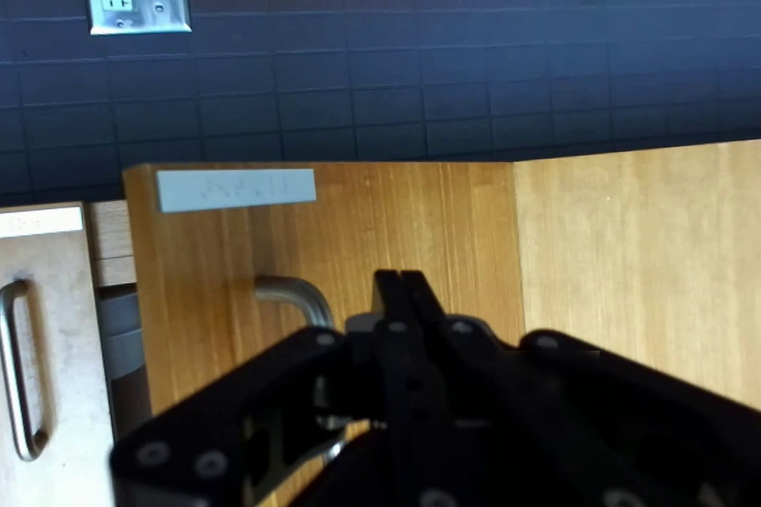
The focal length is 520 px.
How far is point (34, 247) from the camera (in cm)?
32.1
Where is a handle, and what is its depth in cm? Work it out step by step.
Location: (29, 442)
Endpoints: (8, 284), (32, 461)
Size in the image = √((32 - 8)² + (461 - 284)²) = 179 px
Real size ≈ 10.2 cm
Distance from the camera = focal length × real size / size in the image = 520 × 10.2 / 179 = 29.6 cm
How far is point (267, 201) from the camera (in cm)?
20.5
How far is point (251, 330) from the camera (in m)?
0.198
